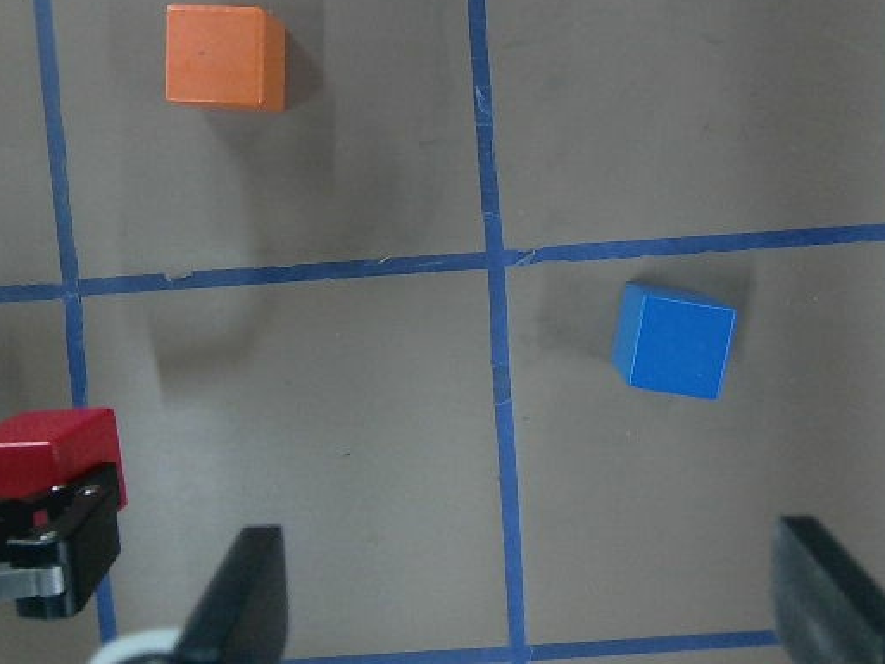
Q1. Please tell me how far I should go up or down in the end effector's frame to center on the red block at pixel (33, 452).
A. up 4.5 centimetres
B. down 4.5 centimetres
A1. B

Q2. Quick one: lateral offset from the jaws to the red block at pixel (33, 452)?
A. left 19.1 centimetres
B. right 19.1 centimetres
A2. A

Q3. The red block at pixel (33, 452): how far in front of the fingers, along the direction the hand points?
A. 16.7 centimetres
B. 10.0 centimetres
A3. A

